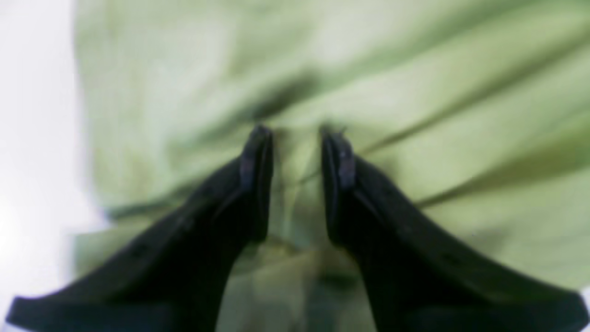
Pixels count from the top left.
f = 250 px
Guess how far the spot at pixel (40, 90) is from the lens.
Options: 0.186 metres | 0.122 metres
0.122 metres
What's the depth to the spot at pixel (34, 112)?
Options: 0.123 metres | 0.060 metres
0.123 metres
